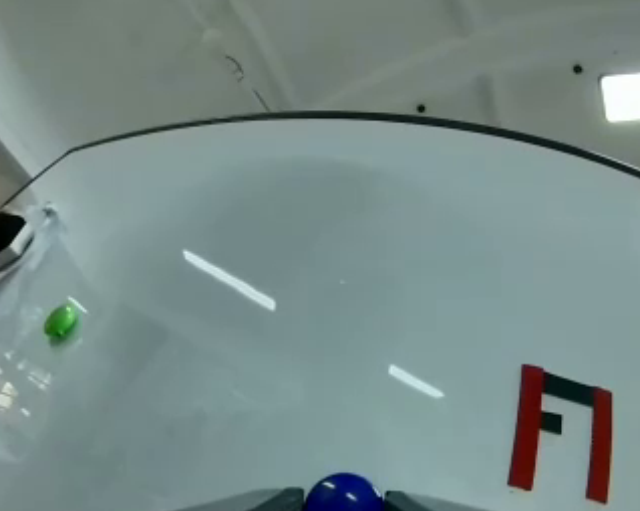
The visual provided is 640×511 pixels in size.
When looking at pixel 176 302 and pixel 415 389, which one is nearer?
pixel 415 389

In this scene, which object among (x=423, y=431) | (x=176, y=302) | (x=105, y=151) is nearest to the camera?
(x=423, y=431)

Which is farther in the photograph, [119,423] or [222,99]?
[222,99]

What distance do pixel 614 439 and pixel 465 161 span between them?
0.816 feet

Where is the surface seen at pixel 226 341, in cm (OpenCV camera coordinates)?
(-5.1, 4.4, 15.6)

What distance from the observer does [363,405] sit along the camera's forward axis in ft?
0.386

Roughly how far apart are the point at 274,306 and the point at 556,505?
0.166 meters

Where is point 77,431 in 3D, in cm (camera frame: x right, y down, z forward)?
(-14.0, 8.8, 12.7)

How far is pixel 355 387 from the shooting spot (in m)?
0.125

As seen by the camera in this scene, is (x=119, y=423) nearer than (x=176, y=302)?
Yes

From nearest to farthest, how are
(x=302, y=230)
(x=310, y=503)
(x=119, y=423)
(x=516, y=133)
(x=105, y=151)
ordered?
(x=310, y=503)
(x=119, y=423)
(x=302, y=230)
(x=516, y=133)
(x=105, y=151)

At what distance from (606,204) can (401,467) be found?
0.909ft

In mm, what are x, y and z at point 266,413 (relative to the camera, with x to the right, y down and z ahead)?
(-25, 69, 121)

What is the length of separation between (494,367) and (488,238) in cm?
9.6

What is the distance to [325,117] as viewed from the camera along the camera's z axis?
1.332ft

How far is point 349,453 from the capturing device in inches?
4.03

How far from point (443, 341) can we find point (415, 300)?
0.028 meters

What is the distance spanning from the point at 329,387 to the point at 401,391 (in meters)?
0.033

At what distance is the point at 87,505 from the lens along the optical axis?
0.095 m

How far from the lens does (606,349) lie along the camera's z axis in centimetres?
11.4

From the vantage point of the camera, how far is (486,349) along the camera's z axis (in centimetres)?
12.8

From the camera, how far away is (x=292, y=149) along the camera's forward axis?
335mm

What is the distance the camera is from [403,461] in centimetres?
9.6
